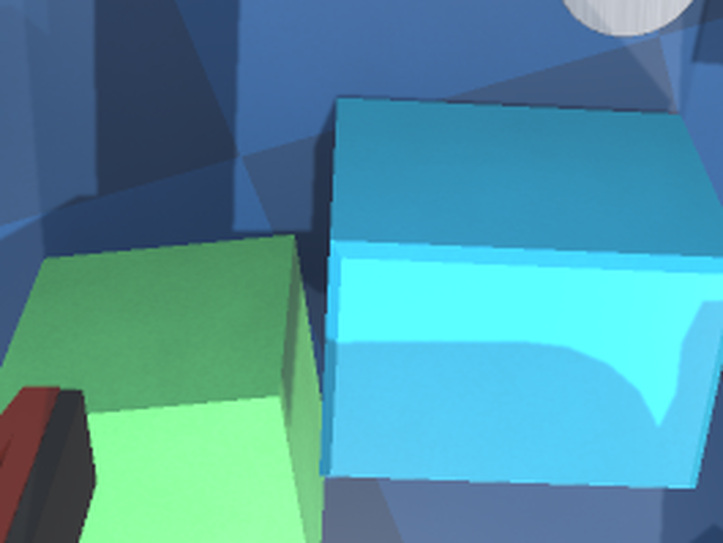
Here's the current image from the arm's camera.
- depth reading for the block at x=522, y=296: 152 millimetres
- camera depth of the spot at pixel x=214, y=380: 167 millimetres
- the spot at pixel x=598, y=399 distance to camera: 160 millimetres
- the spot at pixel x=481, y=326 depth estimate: 154 millimetres
